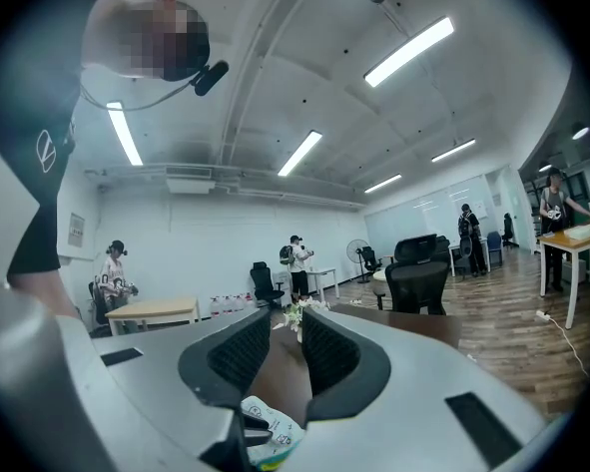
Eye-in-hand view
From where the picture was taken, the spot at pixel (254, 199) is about 3.89 m away.
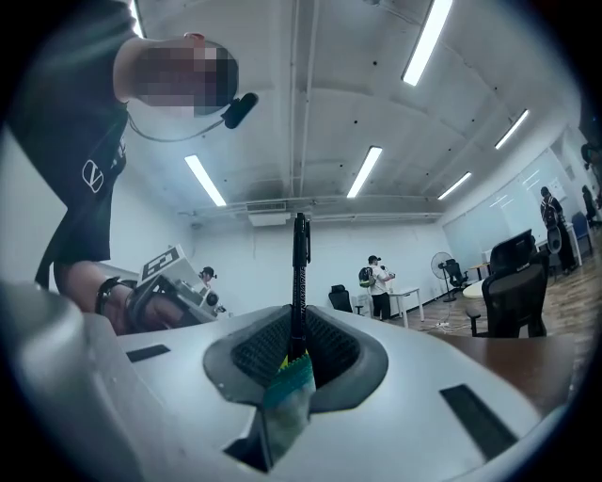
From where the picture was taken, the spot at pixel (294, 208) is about 3.50 m away.
